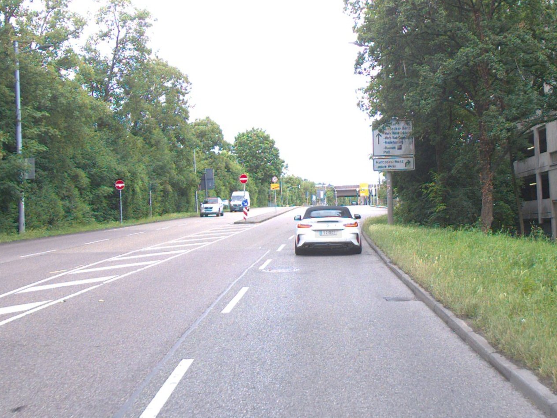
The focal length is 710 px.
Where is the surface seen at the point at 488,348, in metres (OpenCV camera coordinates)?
(2.08, 1.32, 7.00)

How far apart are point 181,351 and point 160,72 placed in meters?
59.0

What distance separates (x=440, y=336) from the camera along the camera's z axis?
790 cm

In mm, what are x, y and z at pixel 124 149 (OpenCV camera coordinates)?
(-12119, -4495, 56978)

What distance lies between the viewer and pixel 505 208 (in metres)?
43.9

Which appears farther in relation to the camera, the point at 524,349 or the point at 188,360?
the point at 188,360

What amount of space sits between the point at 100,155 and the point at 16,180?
1882 centimetres

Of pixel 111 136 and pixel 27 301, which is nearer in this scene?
pixel 27 301

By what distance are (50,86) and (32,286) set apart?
26.3 metres

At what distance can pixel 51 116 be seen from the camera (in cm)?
3924

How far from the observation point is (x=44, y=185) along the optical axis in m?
37.2

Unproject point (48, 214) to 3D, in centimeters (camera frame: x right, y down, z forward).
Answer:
(-1145, 26, 3635)

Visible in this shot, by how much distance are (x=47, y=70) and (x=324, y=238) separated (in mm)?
22933

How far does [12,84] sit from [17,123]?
2.12m

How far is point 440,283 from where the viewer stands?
33.6 feet

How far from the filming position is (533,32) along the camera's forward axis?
24348mm

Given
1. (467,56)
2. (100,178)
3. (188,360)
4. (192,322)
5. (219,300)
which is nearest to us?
(188,360)

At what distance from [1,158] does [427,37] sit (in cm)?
1917

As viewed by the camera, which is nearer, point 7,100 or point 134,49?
point 7,100

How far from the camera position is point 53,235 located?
1416 inches

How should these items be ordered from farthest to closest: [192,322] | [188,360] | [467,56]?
[467,56] > [192,322] > [188,360]

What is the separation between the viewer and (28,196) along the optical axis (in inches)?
1405

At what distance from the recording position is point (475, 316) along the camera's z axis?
825 cm
